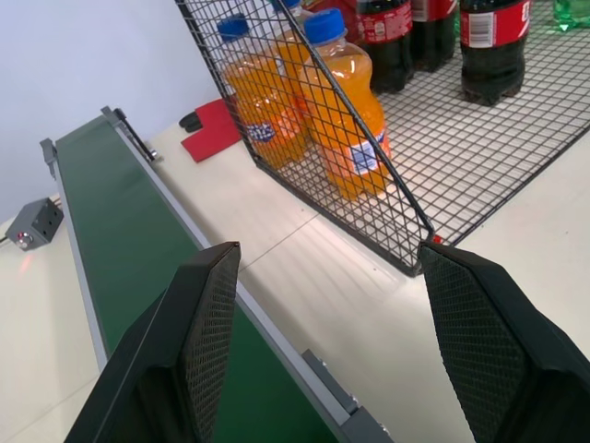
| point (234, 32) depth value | 0.327m. |
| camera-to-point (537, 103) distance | 0.362m. |
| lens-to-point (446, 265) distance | 0.089m. |
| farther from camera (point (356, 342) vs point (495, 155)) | Point (495, 155). |
